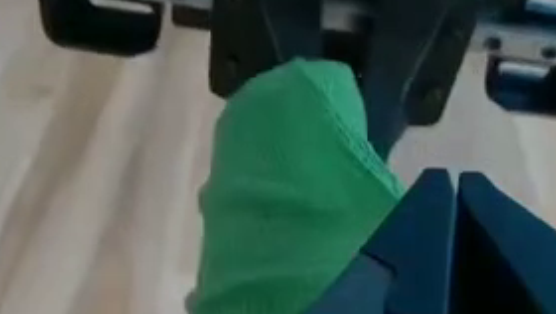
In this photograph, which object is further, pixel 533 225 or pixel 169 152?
pixel 169 152

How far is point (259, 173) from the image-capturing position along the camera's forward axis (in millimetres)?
139

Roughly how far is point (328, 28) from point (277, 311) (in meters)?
0.091

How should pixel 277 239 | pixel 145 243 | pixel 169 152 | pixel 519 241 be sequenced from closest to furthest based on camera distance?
1. pixel 519 241
2. pixel 277 239
3. pixel 145 243
4. pixel 169 152

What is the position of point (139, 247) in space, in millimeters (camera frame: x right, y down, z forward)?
(-63, 41, 325)

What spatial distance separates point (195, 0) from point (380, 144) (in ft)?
0.245

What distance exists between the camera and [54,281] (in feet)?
1.052

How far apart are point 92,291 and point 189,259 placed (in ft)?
0.142

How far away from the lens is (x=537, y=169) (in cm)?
31.3

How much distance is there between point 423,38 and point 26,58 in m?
0.332

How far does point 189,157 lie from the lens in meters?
0.358

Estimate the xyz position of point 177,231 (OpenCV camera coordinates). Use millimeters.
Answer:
(-46, 35, 327)

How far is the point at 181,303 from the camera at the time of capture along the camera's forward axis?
0.300 metres

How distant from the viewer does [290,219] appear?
13.2 cm

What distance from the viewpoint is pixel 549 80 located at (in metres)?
0.213

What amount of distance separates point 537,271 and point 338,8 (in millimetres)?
130

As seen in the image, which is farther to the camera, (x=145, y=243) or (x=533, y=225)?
(x=145, y=243)

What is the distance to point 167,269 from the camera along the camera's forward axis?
313 mm

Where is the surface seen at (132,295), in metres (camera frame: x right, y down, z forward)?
(-0.062, 0.060, 0.308)

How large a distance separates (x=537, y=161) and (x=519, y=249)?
10.37 inches

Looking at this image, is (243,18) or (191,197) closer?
(243,18)

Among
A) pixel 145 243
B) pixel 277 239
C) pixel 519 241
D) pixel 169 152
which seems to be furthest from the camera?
pixel 169 152

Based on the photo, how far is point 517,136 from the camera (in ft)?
1.082
